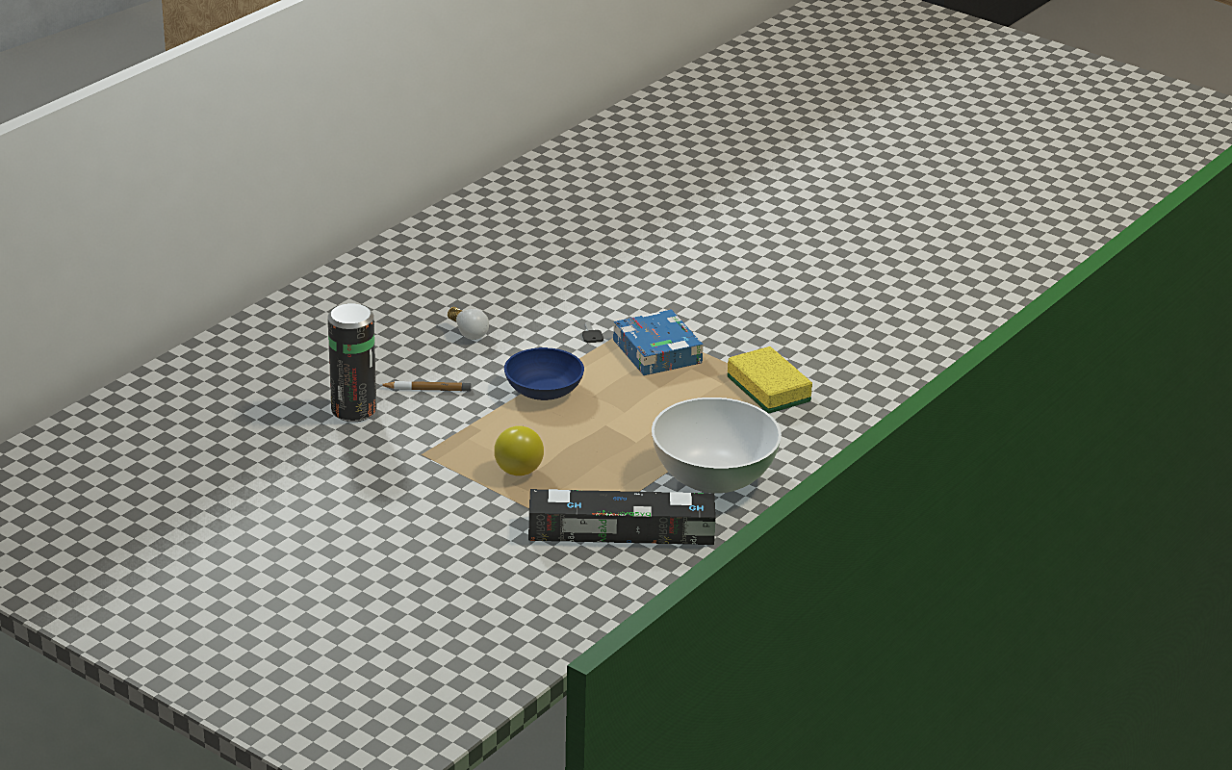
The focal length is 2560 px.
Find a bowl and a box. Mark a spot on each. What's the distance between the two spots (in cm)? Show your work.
Bowl: at (544, 372), depth ≈ 308.7 cm
Box: at (657, 342), depth ≈ 311.2 cm
Difference across the image ≈ 14.2 cm
Depth difference = 311.2 − 308.7 = 2.5 cm
Distance = √(difference across the image² + depth difference²) = √(14.2² + 2.5²) = 14.4 cm
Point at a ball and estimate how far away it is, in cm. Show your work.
Location: (519, 450)
Edge pixels: (518, 425), (518, 475)
Apparent size = 475 − 425 = 50 px
Real size ≈ 5.6 cm
Distance from the camera = focal length × real size ÷ apparent size = 2560 × 5.6 ÷ 50 = 286.7 cm
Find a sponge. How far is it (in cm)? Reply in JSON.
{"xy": [769, 379], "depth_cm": 304.6}
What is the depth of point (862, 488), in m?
2.43
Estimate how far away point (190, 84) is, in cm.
302.6
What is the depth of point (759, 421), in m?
2.93
